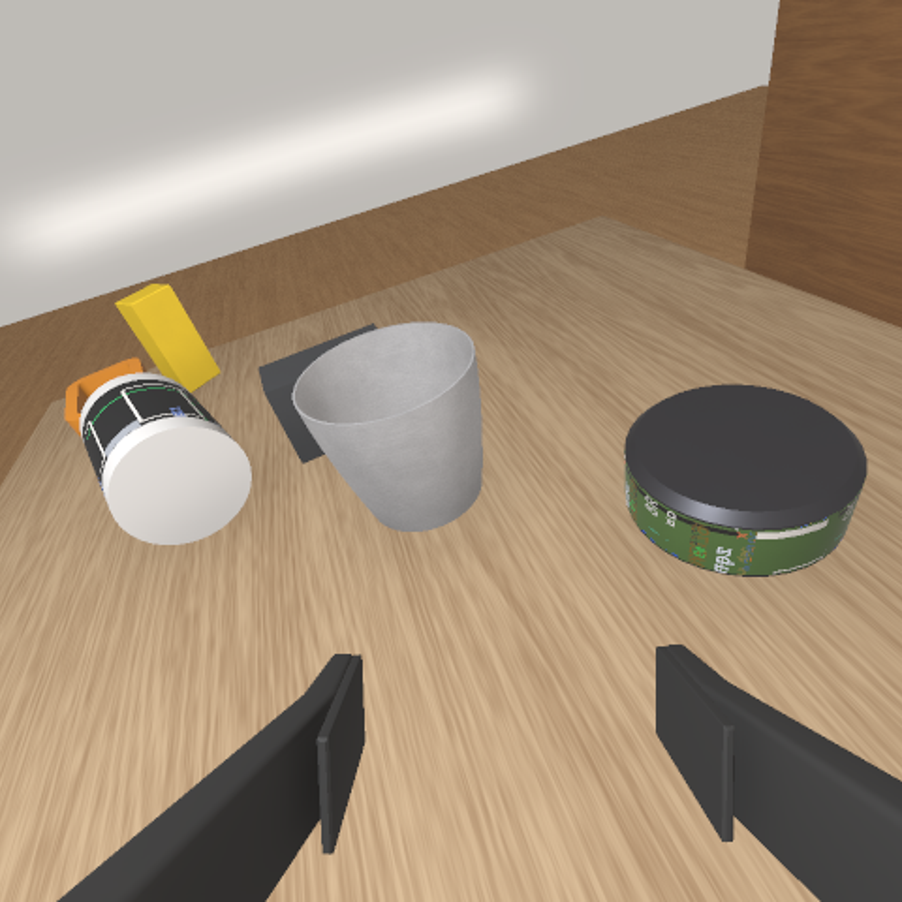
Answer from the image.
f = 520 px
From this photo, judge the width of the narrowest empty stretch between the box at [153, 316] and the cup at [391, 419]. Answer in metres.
0.217 metres.
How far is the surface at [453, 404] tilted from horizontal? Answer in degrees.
86 deg.
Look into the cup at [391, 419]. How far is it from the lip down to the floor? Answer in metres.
0.071 metres.
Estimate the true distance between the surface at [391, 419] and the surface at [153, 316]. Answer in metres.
0.292 metres.
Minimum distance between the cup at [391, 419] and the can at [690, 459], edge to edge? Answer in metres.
0.064 metres.
